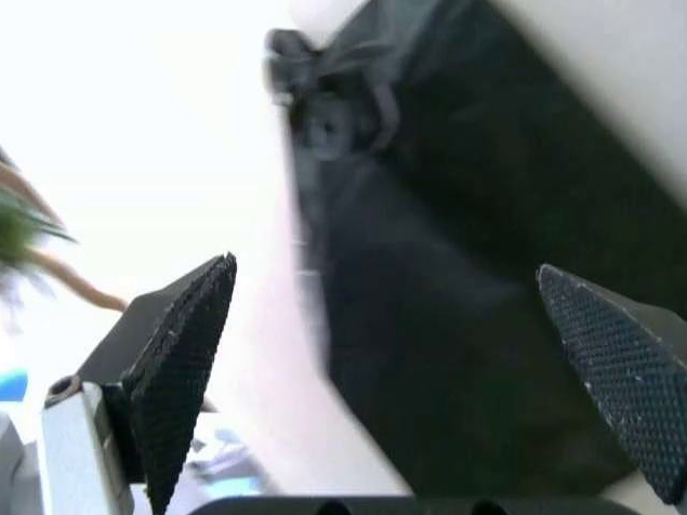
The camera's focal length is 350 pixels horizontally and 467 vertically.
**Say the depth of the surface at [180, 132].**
0.484 meters.

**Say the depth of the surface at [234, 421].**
0.620 meters.

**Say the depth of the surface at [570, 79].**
0.323 meters.

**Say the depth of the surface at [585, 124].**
0.328 meters.

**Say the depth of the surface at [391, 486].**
0.529 meters.

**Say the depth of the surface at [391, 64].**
0.370 meters.

